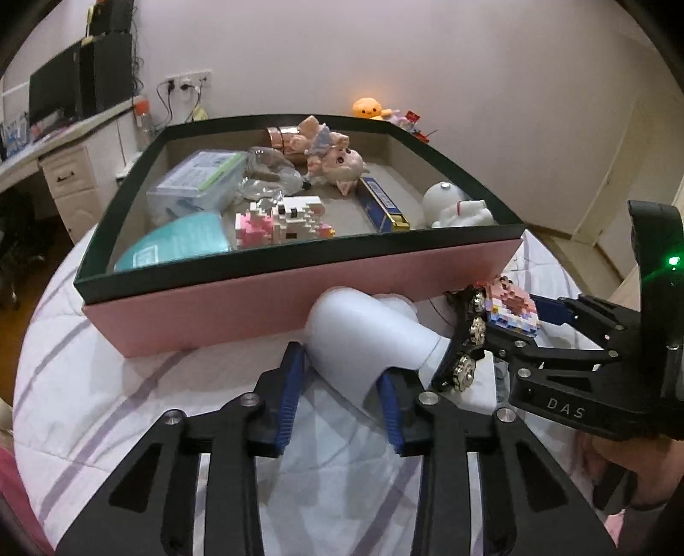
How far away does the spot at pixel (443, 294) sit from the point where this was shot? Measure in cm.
approximately 17.6 centimetres
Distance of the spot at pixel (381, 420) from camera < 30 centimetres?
yep
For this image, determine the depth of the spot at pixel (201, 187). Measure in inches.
approximately 6.5 inches
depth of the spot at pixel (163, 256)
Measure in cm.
approximately 11.2 centimetres
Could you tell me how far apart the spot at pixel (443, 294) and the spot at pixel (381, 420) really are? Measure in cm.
approximately 10.4 centimetres
